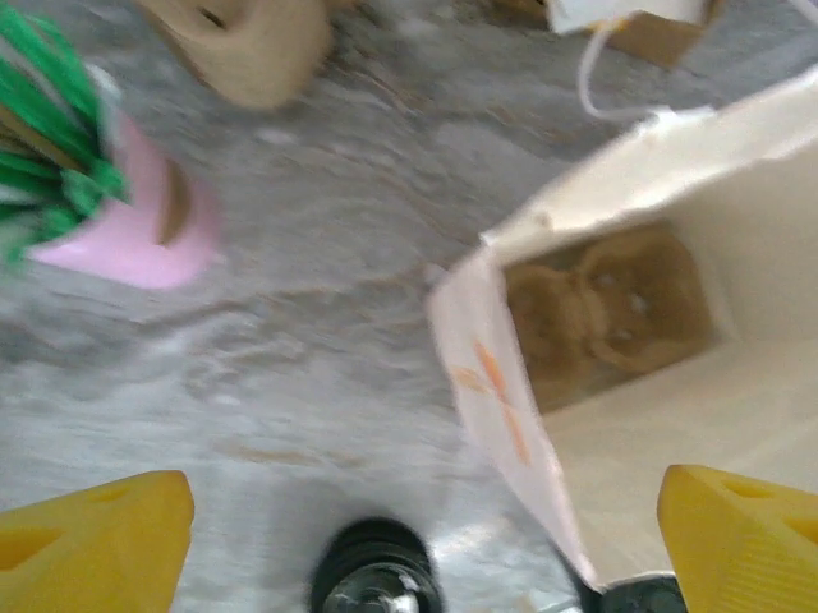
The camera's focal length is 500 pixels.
Question: If someone behind the camera can't find the brown cardboard cup carrier at pixel (257,50), should I say check to the right or left of the pink cup at pixel (118,245)?
Answer: right

Question: Could the gripper sweep through the whole left half of the photo and hit the pink cup at pixel (118,245)?
Answer: yes

Question: Should the operator aim the camera further left or right to push the brown cardboard cup carrier at pixel (257,50) out of the frame sooner?
Answer: right

